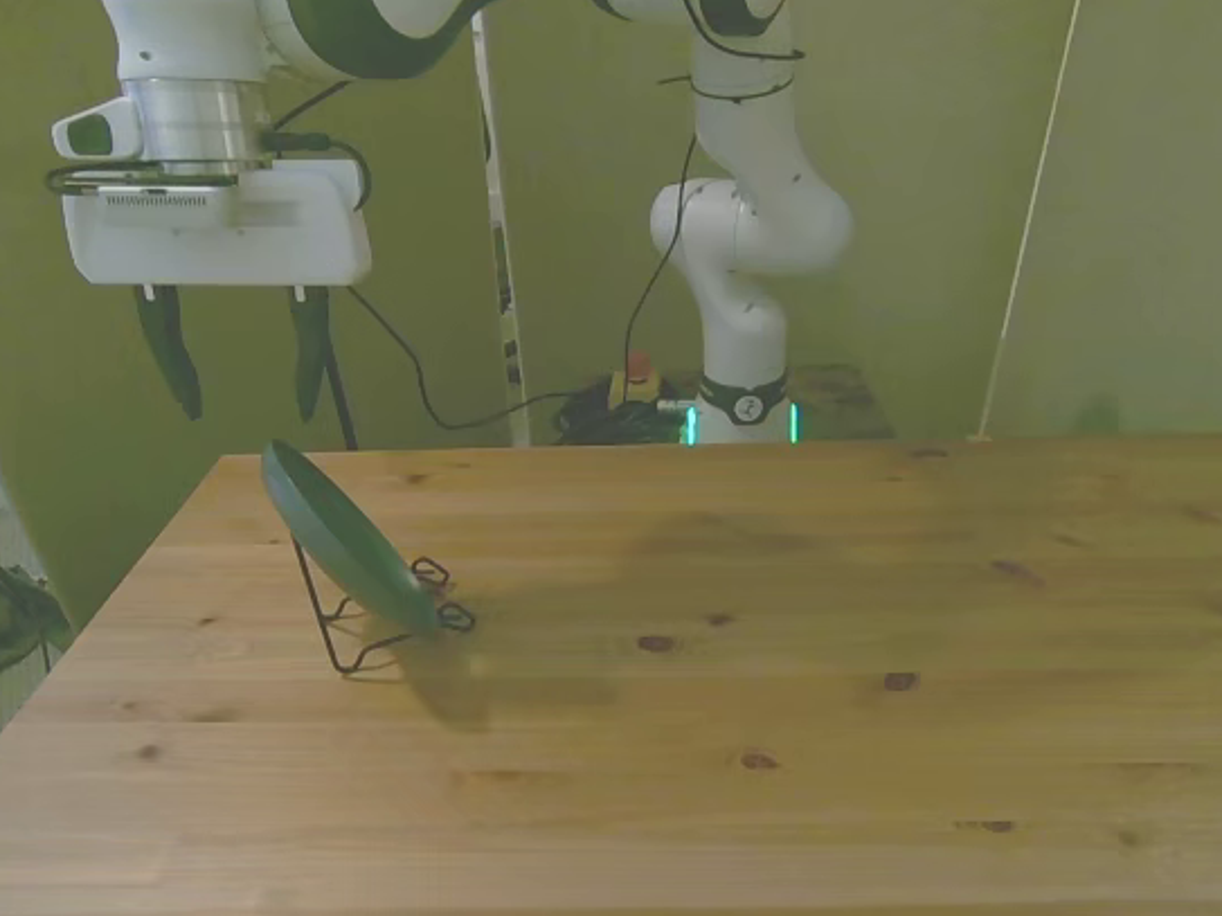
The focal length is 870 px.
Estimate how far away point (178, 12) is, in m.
0.515
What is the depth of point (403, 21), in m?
0.518
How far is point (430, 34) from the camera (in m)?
0.536
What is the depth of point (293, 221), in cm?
57.7
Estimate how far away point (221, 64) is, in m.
0.535
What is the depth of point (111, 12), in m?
0.522
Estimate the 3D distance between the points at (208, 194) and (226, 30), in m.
0.100
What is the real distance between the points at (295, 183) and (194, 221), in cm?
7.7
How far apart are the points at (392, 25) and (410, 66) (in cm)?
3.0
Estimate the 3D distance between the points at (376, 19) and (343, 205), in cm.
11.5
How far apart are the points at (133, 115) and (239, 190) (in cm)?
6.9
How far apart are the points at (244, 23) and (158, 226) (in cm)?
14.1
